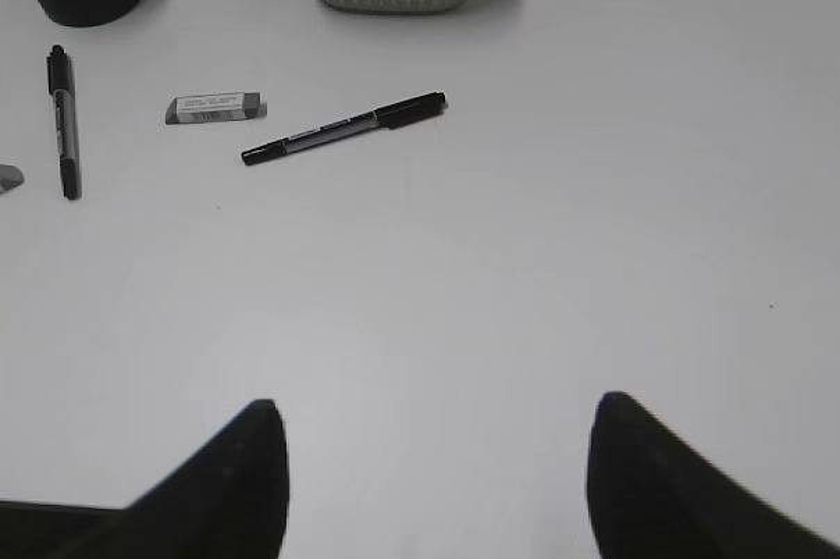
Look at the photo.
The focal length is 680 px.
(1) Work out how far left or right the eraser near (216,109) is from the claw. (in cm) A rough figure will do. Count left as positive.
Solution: 14
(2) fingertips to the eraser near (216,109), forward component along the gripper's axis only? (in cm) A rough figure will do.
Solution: 37
